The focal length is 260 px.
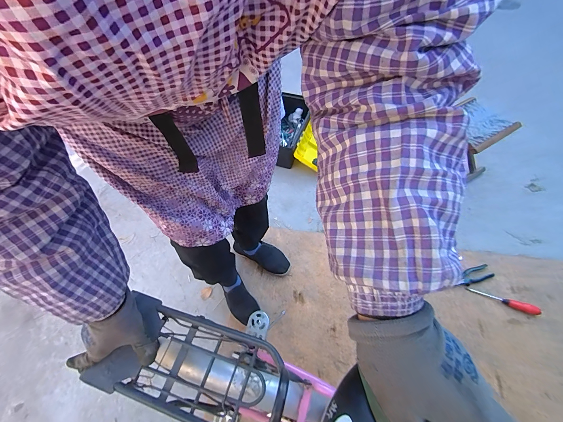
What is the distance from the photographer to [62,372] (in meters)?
0.868

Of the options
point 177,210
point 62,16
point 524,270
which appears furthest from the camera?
point 524,270

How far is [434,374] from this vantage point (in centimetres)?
18.7

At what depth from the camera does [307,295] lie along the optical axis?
0.974 meters

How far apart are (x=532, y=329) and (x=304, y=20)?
1.210m

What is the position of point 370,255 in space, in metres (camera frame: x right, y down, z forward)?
(0.069, 0.034, 0.201)

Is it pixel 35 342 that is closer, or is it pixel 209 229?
pixel 209 229

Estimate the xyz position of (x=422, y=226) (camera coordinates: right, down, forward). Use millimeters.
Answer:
(100, 11, 183)

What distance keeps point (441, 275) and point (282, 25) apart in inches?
8.68

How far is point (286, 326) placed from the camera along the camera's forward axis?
2.990 ft

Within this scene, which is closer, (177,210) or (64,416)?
(177,210)

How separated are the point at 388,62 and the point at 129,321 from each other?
46.3cm

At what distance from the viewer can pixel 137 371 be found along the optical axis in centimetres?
43.5

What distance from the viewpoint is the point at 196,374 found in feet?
1.603

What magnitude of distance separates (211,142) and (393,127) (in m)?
0.422

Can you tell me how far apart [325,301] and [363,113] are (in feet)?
2.845

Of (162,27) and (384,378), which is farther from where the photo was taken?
(384,378)

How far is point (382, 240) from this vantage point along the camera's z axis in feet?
0.649

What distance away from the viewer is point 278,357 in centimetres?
44.3

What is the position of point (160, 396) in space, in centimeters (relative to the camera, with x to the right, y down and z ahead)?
(-19.8, 30.4, 42.4)

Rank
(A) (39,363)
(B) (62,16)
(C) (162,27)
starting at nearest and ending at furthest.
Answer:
(B) (62,16), (C) (162,27), (A) (39,363)

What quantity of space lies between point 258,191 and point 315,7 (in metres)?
0.551

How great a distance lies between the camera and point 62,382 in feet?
2.797
